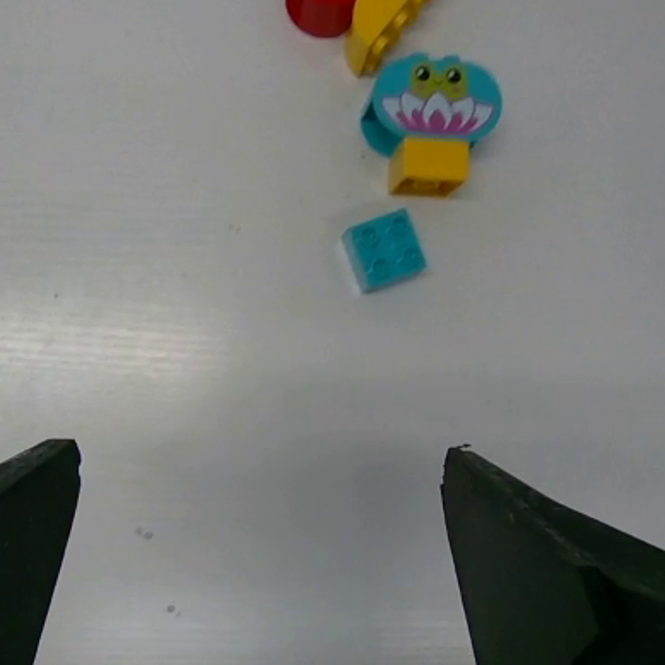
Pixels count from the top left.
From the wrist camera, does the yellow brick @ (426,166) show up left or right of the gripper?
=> right
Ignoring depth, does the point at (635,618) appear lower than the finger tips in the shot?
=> Yep.
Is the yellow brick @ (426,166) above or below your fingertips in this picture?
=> Above.
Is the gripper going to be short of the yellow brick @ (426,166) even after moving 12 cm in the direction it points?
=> Yep.
